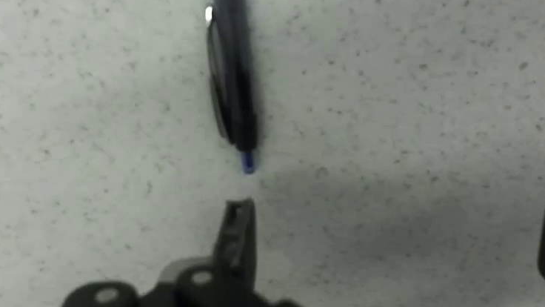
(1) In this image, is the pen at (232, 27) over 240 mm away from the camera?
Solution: No
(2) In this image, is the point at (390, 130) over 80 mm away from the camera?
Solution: Yes
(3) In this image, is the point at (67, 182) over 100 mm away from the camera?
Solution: Yes
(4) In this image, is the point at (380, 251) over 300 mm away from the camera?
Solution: No
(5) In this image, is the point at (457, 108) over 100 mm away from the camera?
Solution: Yes
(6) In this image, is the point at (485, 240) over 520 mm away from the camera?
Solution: No
